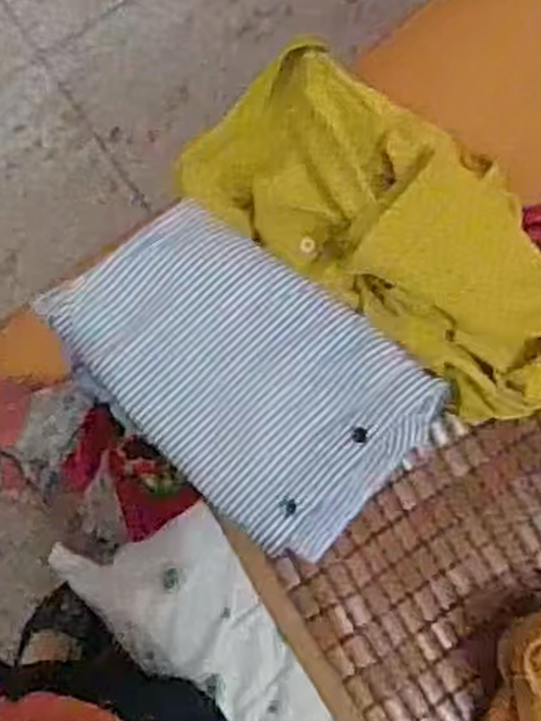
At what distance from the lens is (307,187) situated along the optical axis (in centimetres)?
76.4

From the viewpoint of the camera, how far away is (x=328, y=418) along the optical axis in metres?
0.701

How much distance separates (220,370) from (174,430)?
0.190 ft

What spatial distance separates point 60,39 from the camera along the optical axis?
1251 millimetres

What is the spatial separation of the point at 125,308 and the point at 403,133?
0.821 ft

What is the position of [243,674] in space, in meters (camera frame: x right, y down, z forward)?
(-0.022, 0.257, 0.767)

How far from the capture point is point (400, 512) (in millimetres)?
789

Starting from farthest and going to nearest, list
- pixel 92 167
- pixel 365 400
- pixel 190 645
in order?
1. pixel 92 167
2. pixel 190 645
3. pixel 365 400

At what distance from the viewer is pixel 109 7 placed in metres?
1.261

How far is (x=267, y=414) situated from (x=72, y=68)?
28.49 inches

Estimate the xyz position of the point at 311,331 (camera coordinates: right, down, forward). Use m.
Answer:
(0.030, -0.022, 0.711)

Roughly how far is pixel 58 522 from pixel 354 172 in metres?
0.374

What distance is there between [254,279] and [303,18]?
695 mm

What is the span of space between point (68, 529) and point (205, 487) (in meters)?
0.143

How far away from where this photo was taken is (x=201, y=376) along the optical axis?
2.381 feet

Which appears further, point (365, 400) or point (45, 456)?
point (45, 456)

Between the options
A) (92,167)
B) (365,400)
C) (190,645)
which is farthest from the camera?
(92,167)

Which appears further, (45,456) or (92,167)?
(92,167)

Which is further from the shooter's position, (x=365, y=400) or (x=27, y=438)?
(x=27, y=438)

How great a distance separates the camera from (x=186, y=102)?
4.068 feet

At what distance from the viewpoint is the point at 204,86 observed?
4.083ft

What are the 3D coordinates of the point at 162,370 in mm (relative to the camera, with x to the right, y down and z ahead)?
(-84, 8, 726)

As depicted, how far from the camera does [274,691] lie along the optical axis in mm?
767
